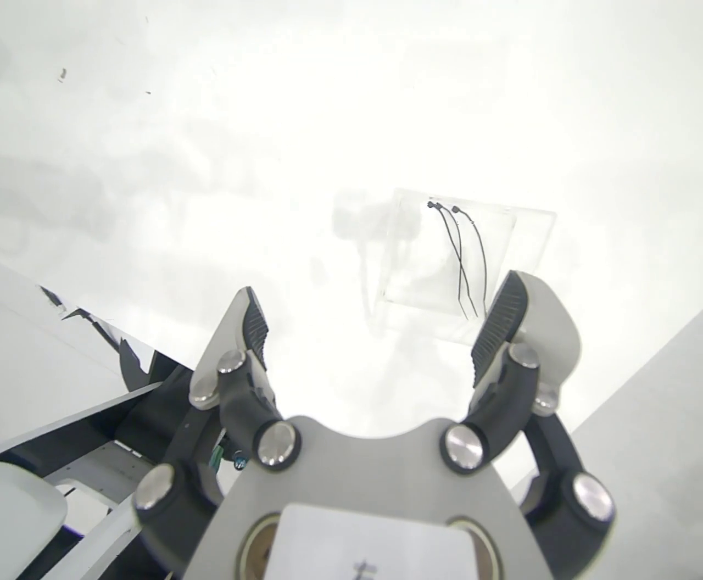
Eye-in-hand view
[request] Given the surface at x=636, y=81 and the surface at x=385, y=528, return the one closer to the camera.
[reply] the surface at x=385, y=528
[request] camera to the surface at x=453, y=46 distance pls
[reply] 15.8 cm
[request] Depth of the surface at x=551, y=233 from the viewer?
[reply] 17.6 cm
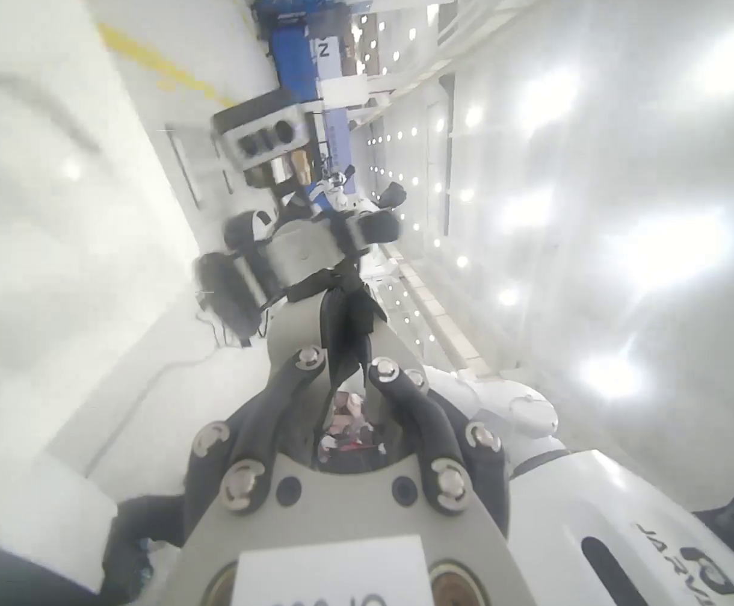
[request] Given the surface at x=625, y=216 and the surface at x=445, y=225, return the one closer to the camera.
[reply] the surface at x=625, y=216
[request] camera to the surface at x=665, y=581 distance pls
[reply] 26.6 cm
[request] Depth of the surface at x=184, y=1 from the viewer?
[reply] 202.3 cm
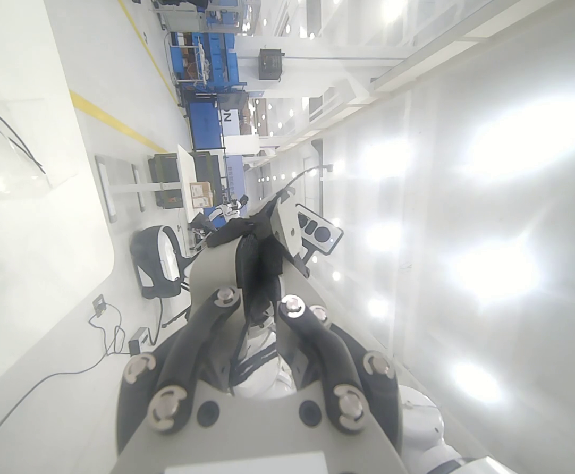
[request] Given the surface at x=386, y=29 and the surface at x=76, y=58, return the one closer to the camera.
[reply] the surface at x=76, y=58
[request] camera to the surface at x=97, y=218 distance pls
[reply] 41.8 cm
[request] Depth of the surface at x=348, y=164 from the viewer?
[reply] 668.6 cm
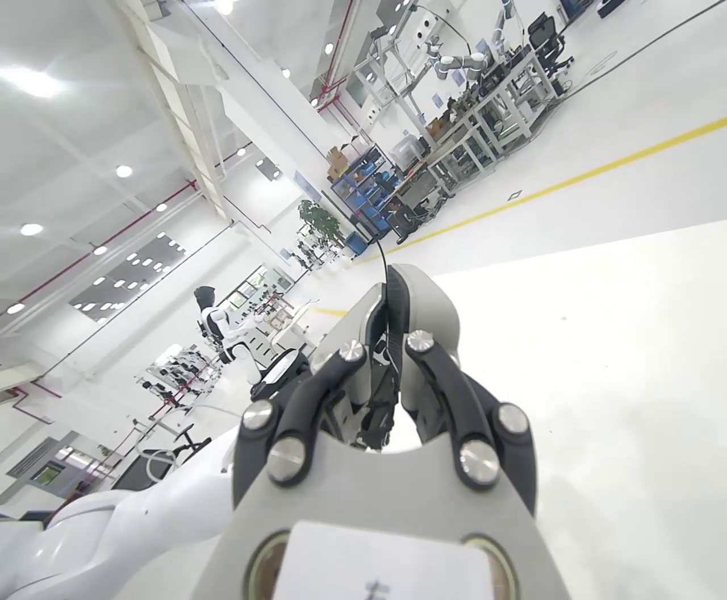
[request] Given the surface at x=301, y=394 and the surface at x=279, y=358, return the one closer to the camera.
[reply] the surface at x=301, y=394
[request] camera to the surface at x=376, y=514 distance pls
[reply] 5.1 cm
[request] Depth of the surface at x=501, y=114 from the viewer?
[reply] 355.2 cm
